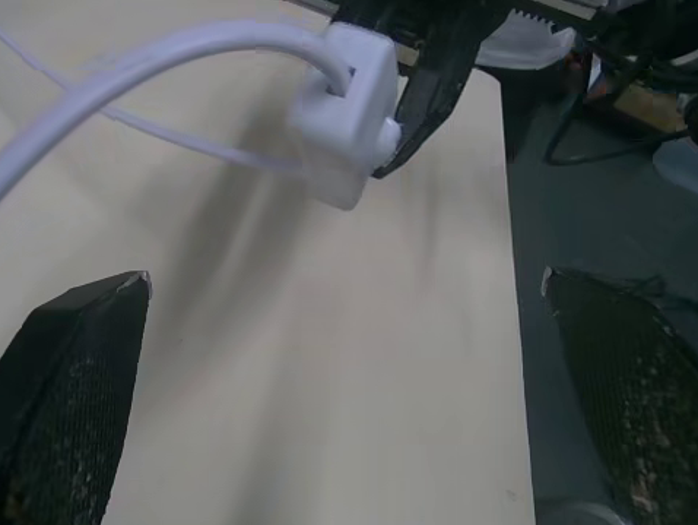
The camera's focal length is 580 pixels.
Guess how far the spot at pixel (364, 111) is from the lens. Answer: roughly 10.3 centimeters
Which is the far one, the spot at pixel (92, 424) or the switch at (345, 117)? Answer: the switch at (345, 117)
Of the spot at pixel (440, 29) and the spot at pixel (89, 470), which has the smaller depth? Answer: the spot at pixel (89, 470)
Range to the spot at pixel (485, 502)? Answer: roughly 22.1 centimeters
